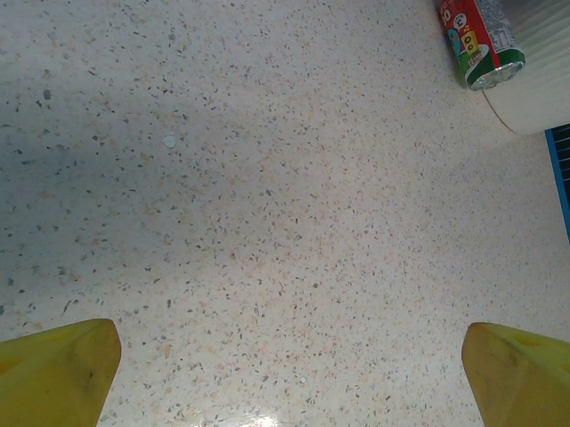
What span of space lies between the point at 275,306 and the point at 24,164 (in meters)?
0.158

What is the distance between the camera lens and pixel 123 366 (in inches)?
6.70

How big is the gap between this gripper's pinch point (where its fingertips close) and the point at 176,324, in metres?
0.116

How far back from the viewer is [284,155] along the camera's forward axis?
0.835 feet

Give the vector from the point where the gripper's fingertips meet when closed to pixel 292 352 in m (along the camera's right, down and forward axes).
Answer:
(0.004, 0.057, 0.133)

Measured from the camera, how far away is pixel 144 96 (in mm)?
203

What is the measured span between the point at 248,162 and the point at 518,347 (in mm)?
190

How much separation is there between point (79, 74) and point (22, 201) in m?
0.075

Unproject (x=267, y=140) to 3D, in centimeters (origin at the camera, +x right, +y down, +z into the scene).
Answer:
(-1.2, -5.2, 24.8)

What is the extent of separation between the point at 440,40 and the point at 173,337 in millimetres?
456

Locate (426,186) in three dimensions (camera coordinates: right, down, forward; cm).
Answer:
(14.3, -2.7, 35.1)

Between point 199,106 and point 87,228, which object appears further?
point 199,106

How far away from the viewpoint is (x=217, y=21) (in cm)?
24.3

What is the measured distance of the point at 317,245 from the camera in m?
0.256

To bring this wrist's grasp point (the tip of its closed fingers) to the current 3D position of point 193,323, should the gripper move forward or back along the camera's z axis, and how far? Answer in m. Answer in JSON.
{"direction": "forward", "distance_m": 0.101}

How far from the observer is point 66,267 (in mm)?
165

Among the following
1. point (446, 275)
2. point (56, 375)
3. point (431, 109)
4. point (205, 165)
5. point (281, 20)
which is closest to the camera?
point (56, 375)

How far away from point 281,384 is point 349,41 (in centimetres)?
29.9

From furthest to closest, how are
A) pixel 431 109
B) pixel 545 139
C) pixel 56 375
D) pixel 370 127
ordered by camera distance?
pixel 545 139 → pixel 431 109 → pixel 370 127 → pixel 56 375

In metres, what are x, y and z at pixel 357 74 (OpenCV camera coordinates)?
(0.068, -0.130, 0.322)

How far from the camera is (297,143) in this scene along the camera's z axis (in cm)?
26.3

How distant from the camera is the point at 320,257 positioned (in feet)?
0.837

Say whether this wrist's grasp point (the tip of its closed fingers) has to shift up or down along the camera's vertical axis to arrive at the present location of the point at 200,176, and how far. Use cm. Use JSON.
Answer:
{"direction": "up", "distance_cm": 5.7}

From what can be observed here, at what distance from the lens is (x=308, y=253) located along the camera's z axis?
250 mm

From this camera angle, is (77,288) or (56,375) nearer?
(56,375)

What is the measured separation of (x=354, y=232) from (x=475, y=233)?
0.194 metres

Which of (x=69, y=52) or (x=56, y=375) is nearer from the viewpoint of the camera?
(x=56, y=375)
